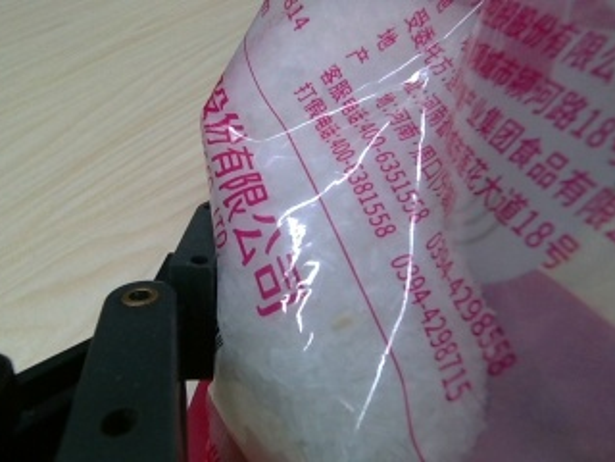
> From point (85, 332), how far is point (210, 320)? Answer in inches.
5 in.
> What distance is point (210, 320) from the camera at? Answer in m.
0.08 m.
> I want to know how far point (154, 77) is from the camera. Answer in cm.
27 cm.
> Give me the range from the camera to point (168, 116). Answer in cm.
25 cm.
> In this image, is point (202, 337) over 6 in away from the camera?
No.
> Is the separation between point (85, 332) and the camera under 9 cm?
No.
